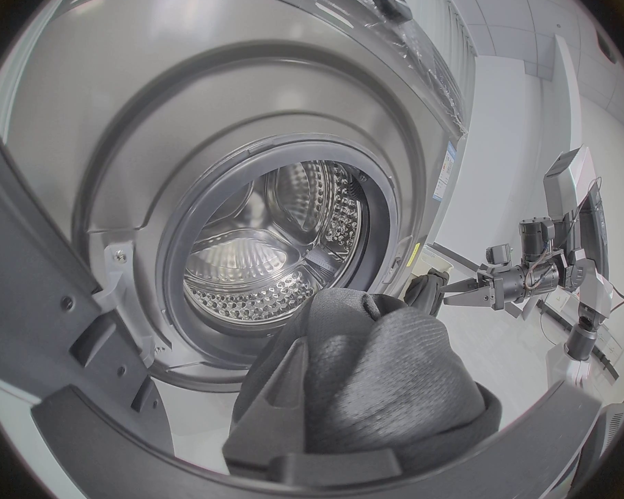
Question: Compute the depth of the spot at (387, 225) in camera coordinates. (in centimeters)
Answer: 26 centimeters

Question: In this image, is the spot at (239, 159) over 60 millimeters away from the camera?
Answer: yes

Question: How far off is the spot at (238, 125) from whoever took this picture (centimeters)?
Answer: 10 centimeters

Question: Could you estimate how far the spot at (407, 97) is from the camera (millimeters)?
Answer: 147 millimeters

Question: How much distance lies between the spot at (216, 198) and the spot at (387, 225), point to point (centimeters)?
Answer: 23 centimeters

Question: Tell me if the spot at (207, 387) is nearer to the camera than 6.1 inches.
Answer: no

